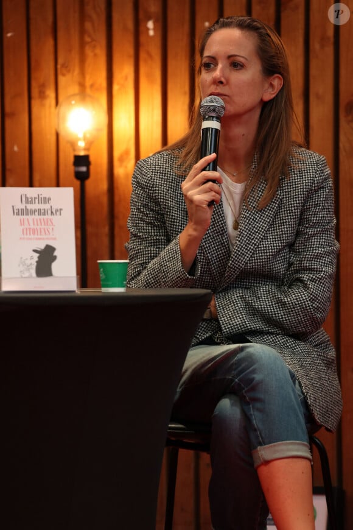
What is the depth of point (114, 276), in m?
4.631
